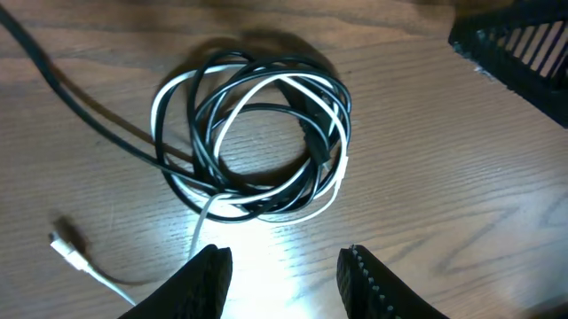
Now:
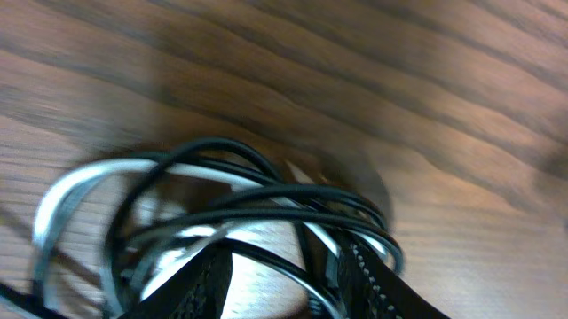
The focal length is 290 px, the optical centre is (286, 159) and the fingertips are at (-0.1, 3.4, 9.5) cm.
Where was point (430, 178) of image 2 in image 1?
[347, 31]
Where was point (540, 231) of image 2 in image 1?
[438, 46]
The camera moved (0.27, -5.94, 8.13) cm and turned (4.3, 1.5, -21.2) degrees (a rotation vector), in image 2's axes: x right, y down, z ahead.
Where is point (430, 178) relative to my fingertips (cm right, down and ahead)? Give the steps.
Same point in image 1: (347, 31)
Lens distortion: small
Corrected for the turn = (347, 31) rotated by (-4.3, -1.5, 21.2) degrees = (375, 84)
Disparity in y = 84 - 178 = -94 px
Pixels from centre = 84 - 159 = -75 px
Depth = (focal length · move down - pixels from centre · move ahead) / disparity = (290 · (-5.94) - (-75) · 8.13) / (-94) = (-1722.6 - (-609.75)) / (-94) = -1112.85 / (-94) = 11.8 cm
Right of the camera = (x - centre x) · depth / focal length = (430 - 286) · 11.8 / 290 = 5.9 cm
Down from the camera = (y - centre y) · depth / focal length = (178 - 159) · 11.8 / 290 = 0.8 cm
From the fingertips = (right, down, depth) - fingertips = (5.9, 0.8, 11.8) - (-0.1, 3.4, 9.5) = (6.0, -2.6, 2.3) cm
Between the fingers? no
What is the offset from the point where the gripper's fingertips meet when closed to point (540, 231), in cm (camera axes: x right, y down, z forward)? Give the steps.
Same point in image 1: (438, 46)
Lens distortion: small
Corrected for the turn = (438, 46) rotated by (-4.3, -1.5, 21.2) degrees = (451, 130)
Disparity in y = 130 - 231 = -101 px
Pixels from centre = 130 - 159 = -29 px
Depth = (focal length · move down - pixels from centre · move ahead) / disparity = (290 · (-5.94) - (-29) · 8.13) / (-101) = (-1722.6 - (-235.77)) / (-101) = -1486.83 / (-101) = 14.7 cm
Right of the camera ≈ 13.1 cm
Down from the camera ≈ 3.7 cm
From the fingertips = (right, down, depth) - fingertips = (13.1, 3.7, 14.7) - (-0.1, 3.4, 9.5) = (13.2, 0.3, 5.2) cm
Between the fingers? no
